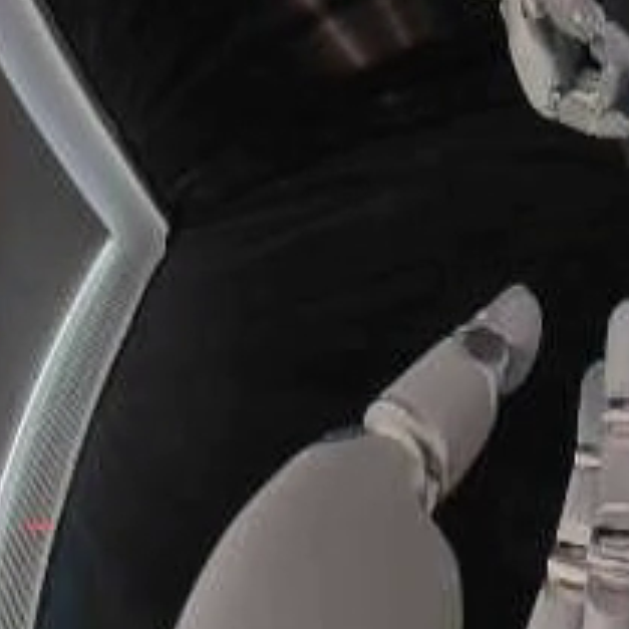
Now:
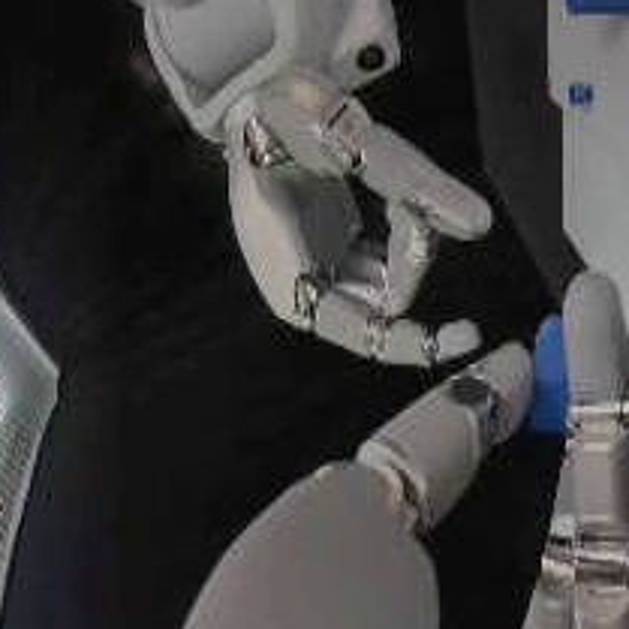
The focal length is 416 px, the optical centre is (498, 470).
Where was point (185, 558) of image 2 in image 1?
[274, 410]
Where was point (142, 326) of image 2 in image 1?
[256, 197]
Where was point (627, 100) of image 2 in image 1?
out of view
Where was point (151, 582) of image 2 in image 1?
[239, 426]
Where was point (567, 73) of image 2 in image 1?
out of view
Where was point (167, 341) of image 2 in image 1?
[278, 213]
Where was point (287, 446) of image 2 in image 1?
[384, 325]
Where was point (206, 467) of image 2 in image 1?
[304, 332]
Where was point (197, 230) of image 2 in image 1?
[317, 113]
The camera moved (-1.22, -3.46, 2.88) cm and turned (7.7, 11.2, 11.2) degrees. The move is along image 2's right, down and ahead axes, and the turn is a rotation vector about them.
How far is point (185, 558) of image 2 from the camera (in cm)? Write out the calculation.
Same point in image 1: (274, 410)
Lens distortion: too large to triangulate
Estimated depth: about 75.3 cm
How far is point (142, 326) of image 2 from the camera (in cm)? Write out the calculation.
Same point in image 1: (256, 197)
Lens distortion: too large to triangulate
Estimated depth: about 113.0 cm
